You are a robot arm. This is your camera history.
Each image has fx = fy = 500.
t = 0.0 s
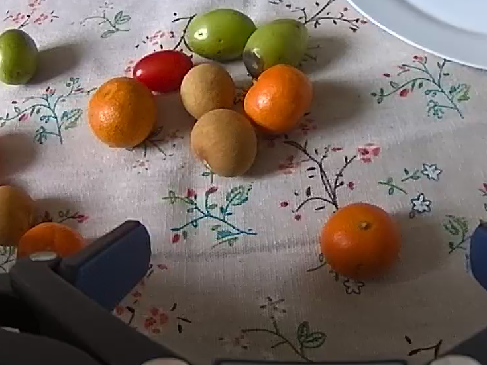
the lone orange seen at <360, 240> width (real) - 0.03 m
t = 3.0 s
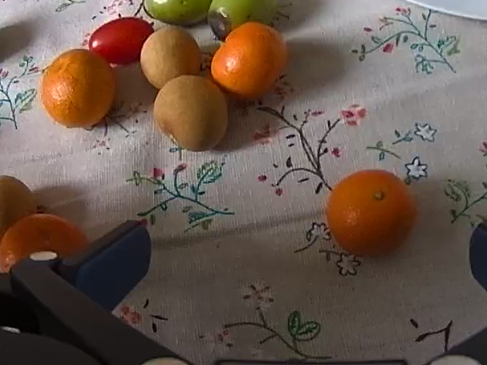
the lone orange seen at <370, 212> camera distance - 0.15 m
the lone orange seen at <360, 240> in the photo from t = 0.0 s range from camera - 0.17 m
